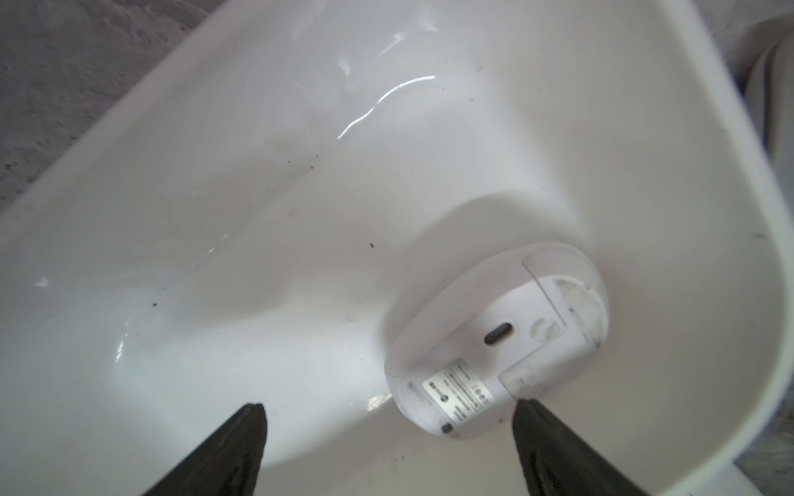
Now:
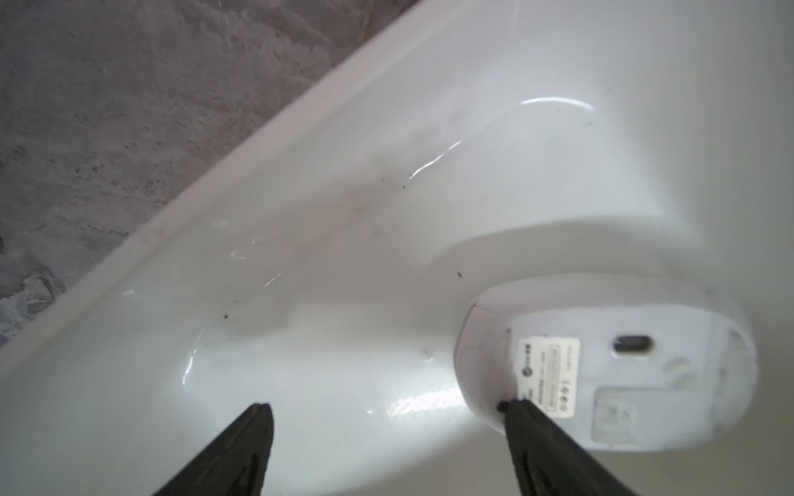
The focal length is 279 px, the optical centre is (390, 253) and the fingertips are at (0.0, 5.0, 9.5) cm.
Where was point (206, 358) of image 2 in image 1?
[141, 349]
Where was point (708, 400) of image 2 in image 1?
[577, 331]
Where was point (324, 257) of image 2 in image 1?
[245, 240]
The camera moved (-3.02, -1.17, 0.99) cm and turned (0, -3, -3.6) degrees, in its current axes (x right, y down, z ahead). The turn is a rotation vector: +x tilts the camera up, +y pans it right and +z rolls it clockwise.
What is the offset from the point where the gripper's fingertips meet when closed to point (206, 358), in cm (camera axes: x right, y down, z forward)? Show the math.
In image 1: (141, 349)
Lens distortion: small
Corrected for the turn = (141, 349) rotated by (0, 3, 3.6) degrees = (161, 330)
Disparity in x = 161 - 206 = -45 px
Pixels from centre = 161 - 390 = -229 px
Depth = (focal length * move right - pixels from centre * move ahead) / disparity = (279 * (-3.02) - (-229) * 0.99) / (-45) = (-842.58 - (-226.71)) / (-45) = -615.87 / (-45) = 13.7 cm
Right of the camera: about -9.0 cm
Down from the camera: about 4.8 cm
From the fingertips = (right, down, depth) - fingertips = (-9.0, 4.8, 13.7) - (0.0, 5.0, 9.5) = (-9.0, -0.2, 4.2) cm
Between the fingers? no
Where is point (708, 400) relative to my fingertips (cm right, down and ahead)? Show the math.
In image 1: (577, 331)
Lens distortion: small
Corrected for the turn = (577, 331) rotated by (0, 3, 3.6) degrees = (593, 346)
Disparity in x = 593 - 708 = -115 px
Pixels from centre = 593 - 390 = 203 px
Depth = (focal length * move right - pixels from centre * move ahead) / disparity = (279 * (-3.02) - 203 * 0.99) / (-115) = (-842.58 - 200.97) / (-115) = -1043.55 / (-115) = 9.1 cm
Right of the camera: about 10.5 cm
Down from the camera: about 4.5 cm
From the fingertips = (right, down, depth) - fingertips = (10.5, 4.5, 9.1) - (0.0, 5.0, 9.5) = (10.5, -0.5, -0.4) cm
Between the fingers? no
